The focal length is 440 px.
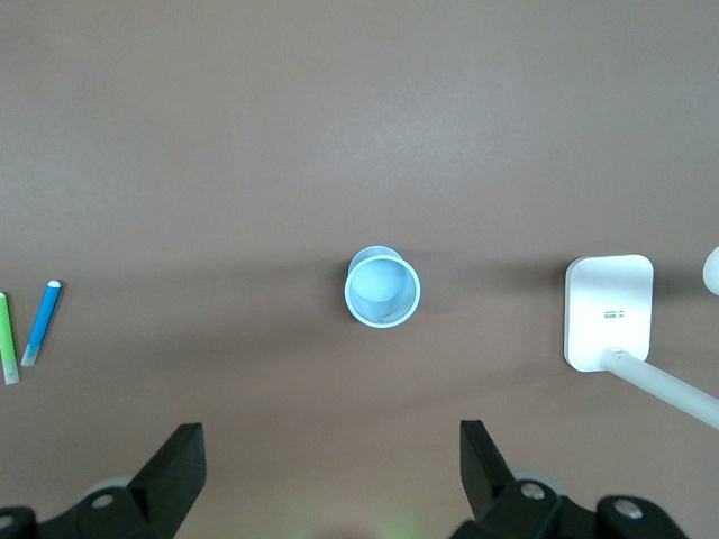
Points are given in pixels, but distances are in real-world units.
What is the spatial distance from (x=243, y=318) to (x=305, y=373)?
11.9 centimetres

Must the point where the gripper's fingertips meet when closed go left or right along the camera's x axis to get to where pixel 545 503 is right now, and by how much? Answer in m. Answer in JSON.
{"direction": "right", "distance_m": 0.053}

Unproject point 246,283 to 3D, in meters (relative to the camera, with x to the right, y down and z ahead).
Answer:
(-0.161, 0.017, 0.606)

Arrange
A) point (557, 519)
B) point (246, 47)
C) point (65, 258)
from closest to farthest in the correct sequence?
1. point (557, 519)
2. point (246, 47)
3. point (65, 258)

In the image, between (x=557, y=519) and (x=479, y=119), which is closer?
(x=557, y=519)

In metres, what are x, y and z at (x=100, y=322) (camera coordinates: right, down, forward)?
(-0.372, 0.074, 0.614)

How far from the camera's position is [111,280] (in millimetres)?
604

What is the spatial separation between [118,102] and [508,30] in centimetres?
51.3

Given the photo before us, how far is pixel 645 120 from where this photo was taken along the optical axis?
0.573 m

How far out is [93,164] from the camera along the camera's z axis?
57.7cm

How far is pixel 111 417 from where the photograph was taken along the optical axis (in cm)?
63.9

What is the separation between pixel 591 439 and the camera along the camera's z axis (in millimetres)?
651

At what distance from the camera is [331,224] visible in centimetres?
59.3

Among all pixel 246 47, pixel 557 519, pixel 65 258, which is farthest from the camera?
pixel 65 258

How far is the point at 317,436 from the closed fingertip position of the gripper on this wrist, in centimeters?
52.1

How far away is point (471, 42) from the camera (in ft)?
1.817

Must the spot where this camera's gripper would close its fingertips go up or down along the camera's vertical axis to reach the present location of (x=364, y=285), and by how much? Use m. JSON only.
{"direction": "up", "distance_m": 0.040}

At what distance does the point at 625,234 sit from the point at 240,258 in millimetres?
533

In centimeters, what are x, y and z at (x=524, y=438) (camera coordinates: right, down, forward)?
(24.3, 25.2, 65.0)

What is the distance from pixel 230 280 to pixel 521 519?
1.829 ft

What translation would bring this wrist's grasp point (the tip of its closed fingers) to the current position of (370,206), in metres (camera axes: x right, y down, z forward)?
(0.022, -0.148, 0.426)

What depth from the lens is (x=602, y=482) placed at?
0.664 metres

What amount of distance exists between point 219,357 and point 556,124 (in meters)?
0.565

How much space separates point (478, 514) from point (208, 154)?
0.559 m

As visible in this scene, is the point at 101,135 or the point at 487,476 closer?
the point at 487,476

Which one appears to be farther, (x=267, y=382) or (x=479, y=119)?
(x=267, y=382)

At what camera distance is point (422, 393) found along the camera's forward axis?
25.05 inches
